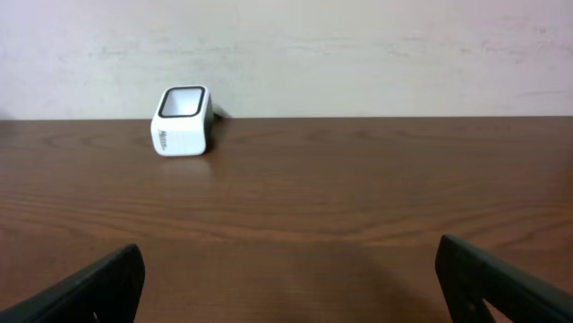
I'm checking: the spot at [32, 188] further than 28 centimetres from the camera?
yes
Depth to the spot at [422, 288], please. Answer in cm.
Close to 26.3 centimetres.
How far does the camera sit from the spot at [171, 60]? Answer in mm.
Estimated at 565 millimetres.
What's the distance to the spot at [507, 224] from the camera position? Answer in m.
It's 0.322 metres away.
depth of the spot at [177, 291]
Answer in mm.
273 millimetres from the camera.
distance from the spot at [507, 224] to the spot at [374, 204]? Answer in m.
I get 0.144 metres.
